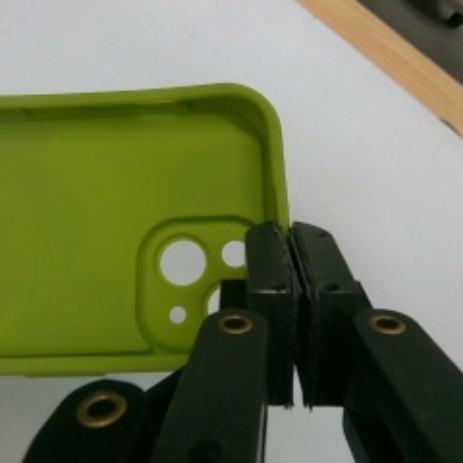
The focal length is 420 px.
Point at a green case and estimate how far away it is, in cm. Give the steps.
Pixel: (22, 199)
Endpoints: (55, 96), (67, 373)
Span in pixels = √((67 − 55)² + (373 − 96)²) = 277 px
Real span ≈ 6.5 cm
Distance = focal length × real span / span in pixels = 420 × 6.5 / 277 = 9.9 cm
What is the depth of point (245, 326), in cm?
6.6
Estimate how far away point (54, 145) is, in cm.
10.4
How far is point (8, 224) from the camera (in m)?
0.100
